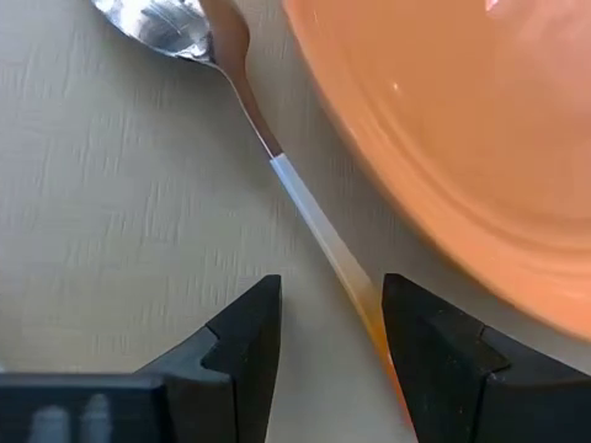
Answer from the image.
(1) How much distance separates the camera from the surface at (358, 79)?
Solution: 116 mm
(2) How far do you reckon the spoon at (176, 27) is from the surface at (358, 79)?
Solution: 51 mm
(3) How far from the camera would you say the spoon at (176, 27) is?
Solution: 100 mm
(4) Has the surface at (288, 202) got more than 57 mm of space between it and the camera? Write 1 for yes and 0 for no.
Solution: 1
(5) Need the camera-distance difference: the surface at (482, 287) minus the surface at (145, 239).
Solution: 24 mm
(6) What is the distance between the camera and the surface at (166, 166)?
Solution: 106 mm
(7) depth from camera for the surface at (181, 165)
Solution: 107 mm
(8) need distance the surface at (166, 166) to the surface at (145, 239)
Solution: 20 mm
